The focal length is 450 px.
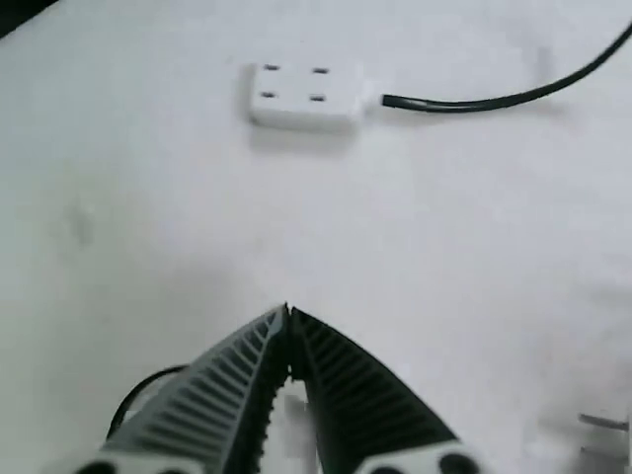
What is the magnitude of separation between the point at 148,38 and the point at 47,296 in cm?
13.9

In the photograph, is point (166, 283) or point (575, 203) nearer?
point (575, 203)

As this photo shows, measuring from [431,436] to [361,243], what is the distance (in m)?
0.118

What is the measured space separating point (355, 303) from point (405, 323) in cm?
2.3

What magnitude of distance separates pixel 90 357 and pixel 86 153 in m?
0.102

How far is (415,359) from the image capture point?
197 millimetres

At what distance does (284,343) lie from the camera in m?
0.120

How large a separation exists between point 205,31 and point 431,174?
129 millimetres

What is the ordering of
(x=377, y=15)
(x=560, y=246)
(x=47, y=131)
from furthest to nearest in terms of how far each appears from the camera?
(x=47, y=131)
(x=377, y=15)
(x=560, y=246)

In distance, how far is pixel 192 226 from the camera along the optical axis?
0.704ft

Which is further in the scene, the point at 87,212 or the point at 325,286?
the point at 87,212

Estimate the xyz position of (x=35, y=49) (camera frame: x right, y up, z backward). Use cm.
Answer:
(-14.1, 9.5, -23.5)

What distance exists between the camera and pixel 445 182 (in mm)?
196

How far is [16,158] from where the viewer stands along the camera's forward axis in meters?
0.236

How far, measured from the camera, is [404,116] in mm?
201

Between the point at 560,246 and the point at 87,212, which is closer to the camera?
the point at 560,246

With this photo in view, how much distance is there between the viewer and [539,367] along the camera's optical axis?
190mm

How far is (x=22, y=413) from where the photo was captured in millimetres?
230

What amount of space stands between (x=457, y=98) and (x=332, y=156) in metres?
0.061

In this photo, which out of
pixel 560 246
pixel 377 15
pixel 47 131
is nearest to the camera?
pixel 560 246

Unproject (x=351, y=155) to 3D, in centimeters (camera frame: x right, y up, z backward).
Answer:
(2.1, 3.5, -20.4)

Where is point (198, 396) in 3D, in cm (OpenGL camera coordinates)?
(-2.2, -3.5, -9.5)

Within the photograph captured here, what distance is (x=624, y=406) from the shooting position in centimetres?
18.3
